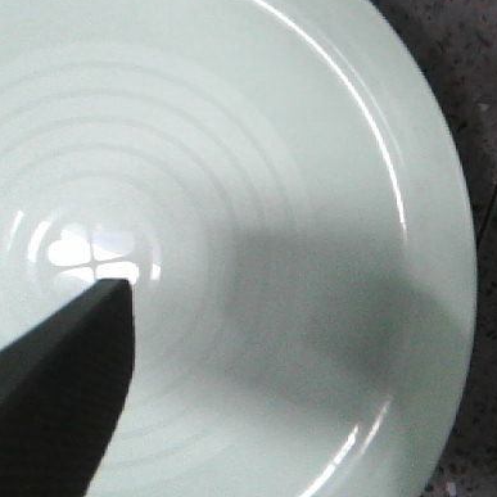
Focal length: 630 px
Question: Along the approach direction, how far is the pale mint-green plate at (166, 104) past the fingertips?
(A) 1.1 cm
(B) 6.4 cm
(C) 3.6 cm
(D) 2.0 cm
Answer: (B)

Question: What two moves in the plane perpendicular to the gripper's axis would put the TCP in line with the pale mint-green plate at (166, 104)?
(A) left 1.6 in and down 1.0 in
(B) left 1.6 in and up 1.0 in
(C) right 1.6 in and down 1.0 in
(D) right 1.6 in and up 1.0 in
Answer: (B)

